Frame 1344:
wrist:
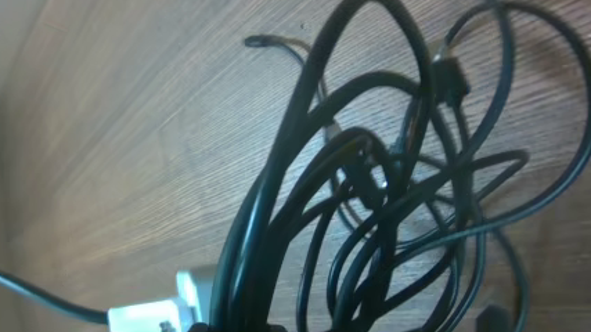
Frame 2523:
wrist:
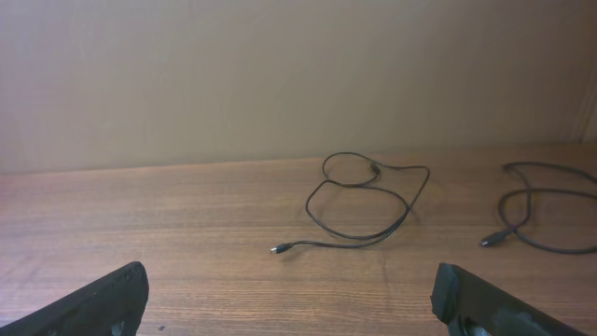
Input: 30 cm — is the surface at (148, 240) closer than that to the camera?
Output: no
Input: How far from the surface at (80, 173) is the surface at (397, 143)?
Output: 69.4 cm
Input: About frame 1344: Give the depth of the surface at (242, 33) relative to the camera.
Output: 32.5 cm
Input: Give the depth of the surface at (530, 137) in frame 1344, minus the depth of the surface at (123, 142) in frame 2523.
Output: -45.1 cm
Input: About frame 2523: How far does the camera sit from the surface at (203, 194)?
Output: 53.0 cm
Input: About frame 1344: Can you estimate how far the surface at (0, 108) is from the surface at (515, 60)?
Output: 89.5 cm
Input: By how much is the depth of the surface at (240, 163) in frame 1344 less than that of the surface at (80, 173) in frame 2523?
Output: 33.7 cm
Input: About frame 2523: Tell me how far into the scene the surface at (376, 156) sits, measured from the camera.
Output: 60.8 cm
